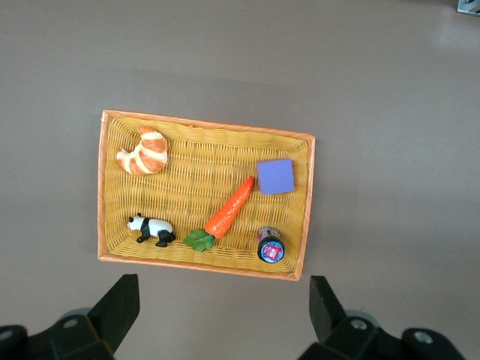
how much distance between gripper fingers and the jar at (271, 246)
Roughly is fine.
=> 37 centimetres
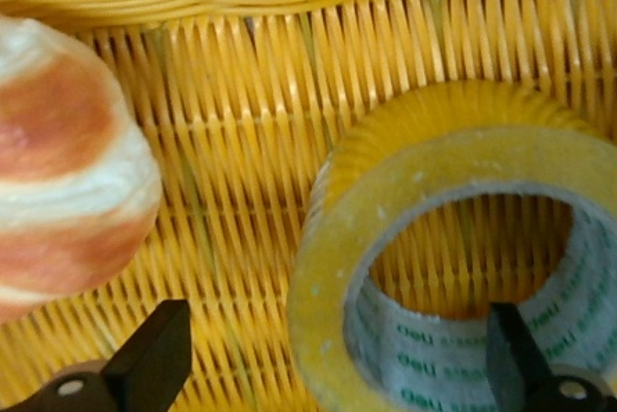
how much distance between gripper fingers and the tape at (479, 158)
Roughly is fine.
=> 7 centimetres
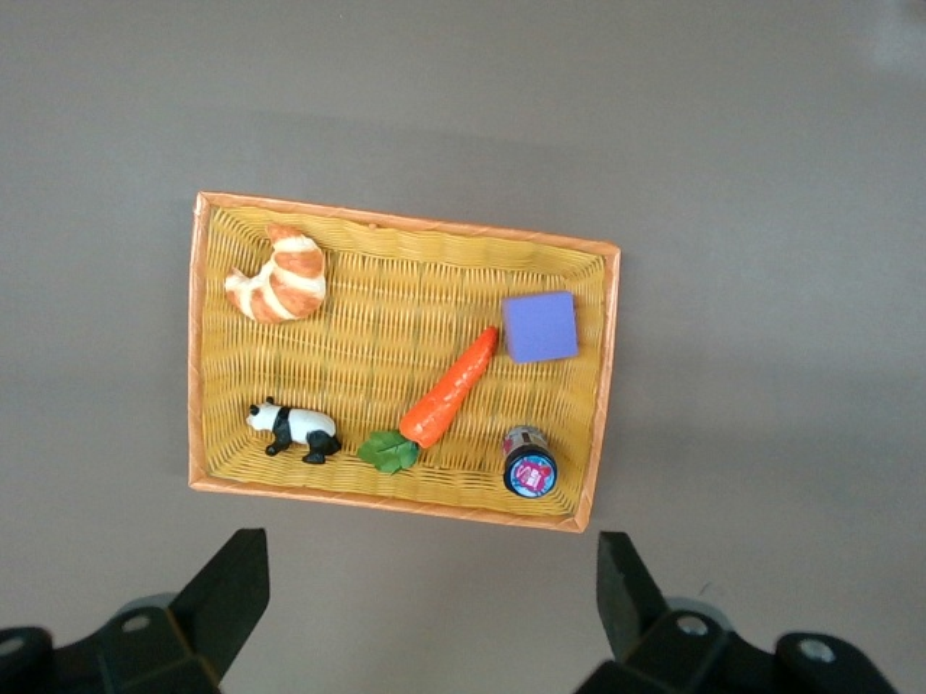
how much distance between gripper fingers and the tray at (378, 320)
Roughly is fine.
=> 44 centimetres
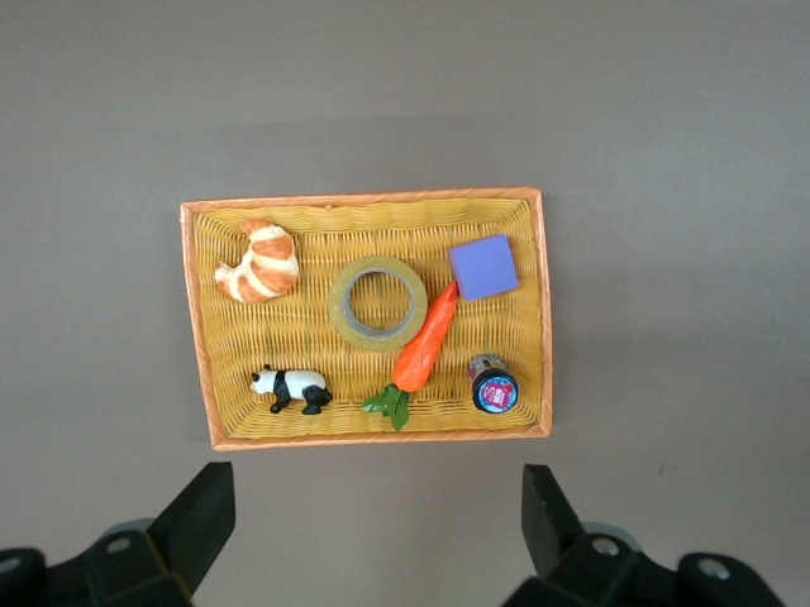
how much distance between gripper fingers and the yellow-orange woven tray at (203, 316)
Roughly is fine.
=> 45 centimetres
